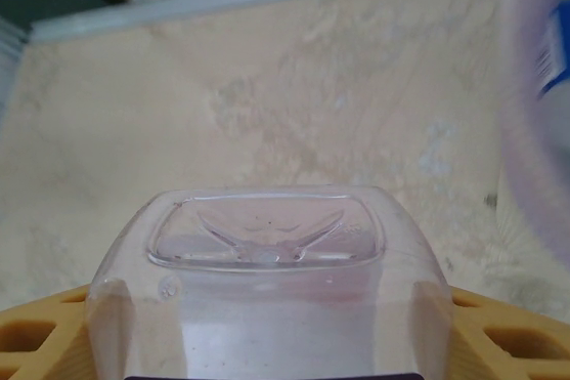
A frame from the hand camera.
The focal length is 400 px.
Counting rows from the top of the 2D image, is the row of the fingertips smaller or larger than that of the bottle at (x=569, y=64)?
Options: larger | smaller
larger
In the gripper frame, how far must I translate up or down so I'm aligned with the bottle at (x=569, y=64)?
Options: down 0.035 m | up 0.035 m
up 0.035 m
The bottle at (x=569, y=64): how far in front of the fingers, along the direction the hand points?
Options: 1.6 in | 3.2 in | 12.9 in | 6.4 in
3.2 in
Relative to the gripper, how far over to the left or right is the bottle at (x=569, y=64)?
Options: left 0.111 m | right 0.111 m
right 0.111 m
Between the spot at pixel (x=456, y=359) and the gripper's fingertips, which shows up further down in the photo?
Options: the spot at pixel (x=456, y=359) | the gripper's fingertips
the spot at pixel (x=456, y=359)
